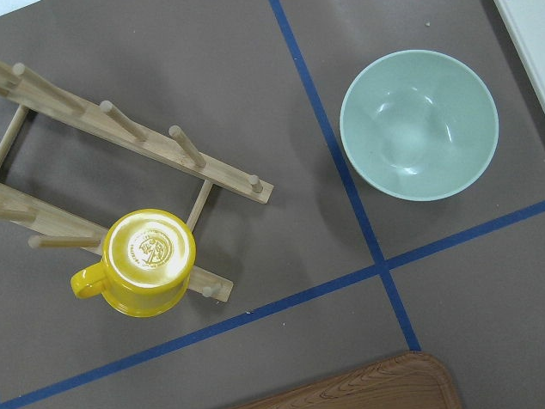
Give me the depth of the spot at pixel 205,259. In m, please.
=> Relative to the camera, the spot at pixel 205,259 sits at a depth of 0.394 m.
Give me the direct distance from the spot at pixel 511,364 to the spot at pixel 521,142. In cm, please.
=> Going straight from the spot at pixel 511,364 to the spot at pixel 521,142 covers 21.3 cm.
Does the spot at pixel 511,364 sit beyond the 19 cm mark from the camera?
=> yes
